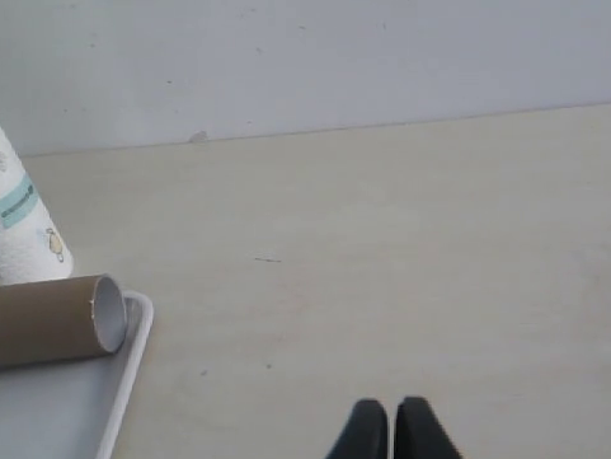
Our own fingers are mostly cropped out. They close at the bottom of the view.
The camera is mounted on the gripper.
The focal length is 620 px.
In the left-right direction, the tray seen at (57, 413) is displaced from the claw by 190 millimeters left.
